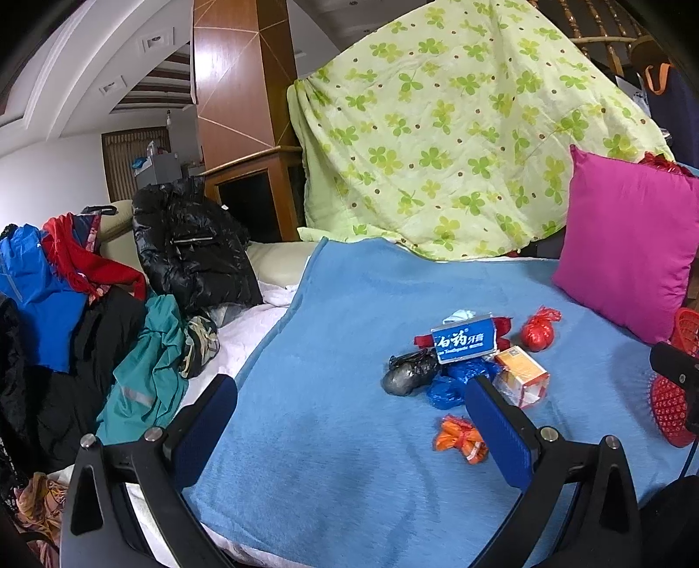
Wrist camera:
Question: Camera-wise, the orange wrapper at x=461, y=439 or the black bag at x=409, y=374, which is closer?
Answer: That's the orange wrapper.

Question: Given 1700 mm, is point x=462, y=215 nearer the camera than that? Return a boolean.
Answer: true

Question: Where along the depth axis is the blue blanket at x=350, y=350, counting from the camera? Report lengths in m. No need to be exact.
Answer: Looks like 0.50 m.

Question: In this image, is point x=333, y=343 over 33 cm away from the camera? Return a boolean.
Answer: true

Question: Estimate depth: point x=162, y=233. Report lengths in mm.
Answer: Roughly 627 mm from the viewpoint.

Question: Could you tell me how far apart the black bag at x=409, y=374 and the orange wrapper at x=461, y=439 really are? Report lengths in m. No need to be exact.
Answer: Roughly 0.12 m in a straight line.

